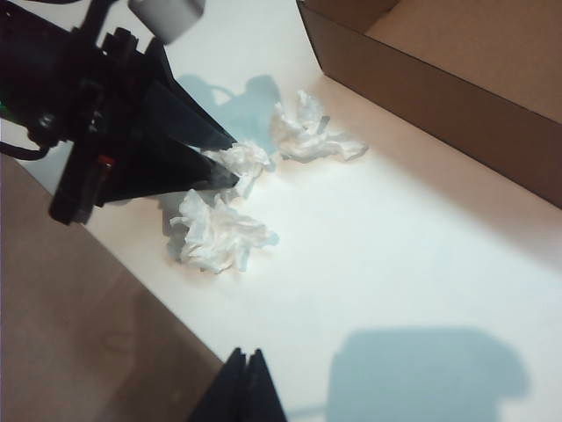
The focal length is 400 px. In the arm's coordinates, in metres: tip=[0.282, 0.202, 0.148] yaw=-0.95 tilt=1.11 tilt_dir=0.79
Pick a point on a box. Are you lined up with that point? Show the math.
Box: at (469, 70)
Where the gripper would land if lowered vertically: (349, 409)
Gap right in the image ≈ 0.092 m
Gap up in the image ≈ 0.195 m
Image right, in the arm's axes = (cos(yaw), sin(yaw)) = (cos(-0.95), sin(-0.95)) = (0.582, -0.813)
Image up, in the arm's axes = (-sin(yaw), cos(yaw)) = (0.813, 0.582)
Move = gap right × image right + gap up × image up = 0.092 × (0.582, -0.813) + 0.195 × (0.813, 0.582) = (0.212, 0.039) m
Goal = tip + move = (0.282, 0.202) + (0.212, 0.039) = (0.494, 0.241) m
Length of the move = √(0.212² + 0.039²) = 0.216 m
Lined up (within 0.02 m)? 0.216 ≥ 0.02, so no
